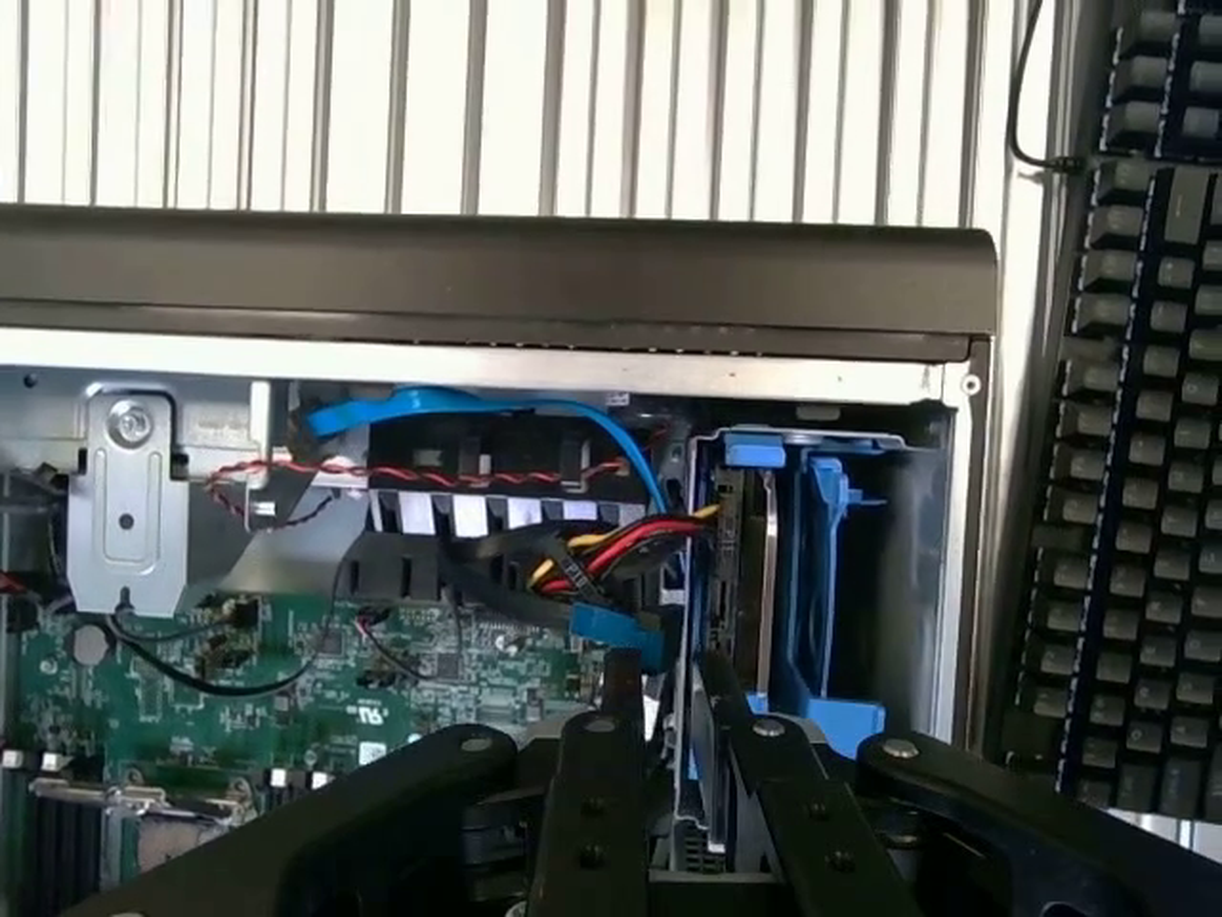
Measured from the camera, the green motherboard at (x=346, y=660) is 36.9 centimetres away.
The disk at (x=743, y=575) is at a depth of 22.0 centimetres.
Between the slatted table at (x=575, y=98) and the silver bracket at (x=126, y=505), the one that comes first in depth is the silver bracket.
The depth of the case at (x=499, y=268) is 20.2 centimetres.
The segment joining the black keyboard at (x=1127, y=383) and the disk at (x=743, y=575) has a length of 22.6 centimetres.
